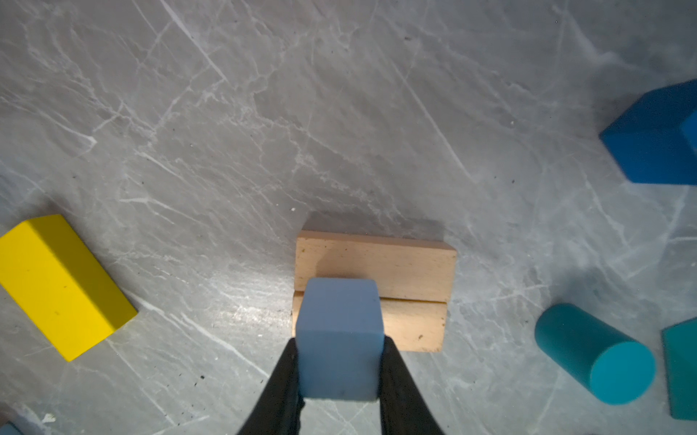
width across the light blue block	29 millimeters
the bench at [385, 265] distance to camera	114 millimeters
the light blue block depth estimate	85 millimeters
straight-line distance the light blue block at [339, 316] to the bench	37 millimeters
